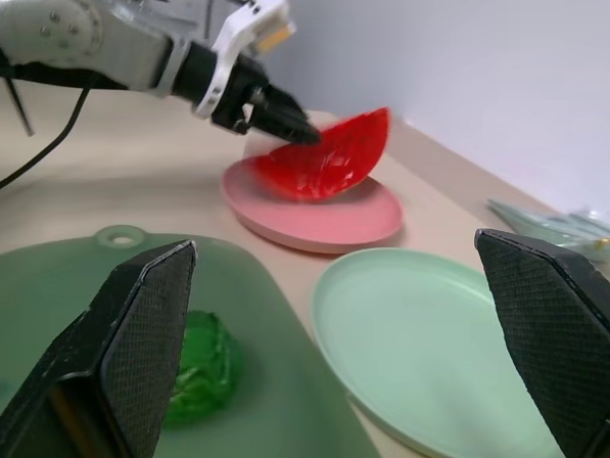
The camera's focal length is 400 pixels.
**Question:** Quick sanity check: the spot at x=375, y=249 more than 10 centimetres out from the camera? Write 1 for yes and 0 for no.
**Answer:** 1

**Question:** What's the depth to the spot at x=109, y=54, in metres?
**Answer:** Roughly 0.295 metres from the viewpoint.

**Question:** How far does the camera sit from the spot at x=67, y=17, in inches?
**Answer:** The camera is 10.4 inches from the spot at x=67, y=17.

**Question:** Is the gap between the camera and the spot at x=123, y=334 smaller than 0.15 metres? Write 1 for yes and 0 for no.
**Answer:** 1

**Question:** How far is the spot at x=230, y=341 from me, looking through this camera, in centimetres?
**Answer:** The camera is 20.3 centimetres from the spot at x=230, y=341.

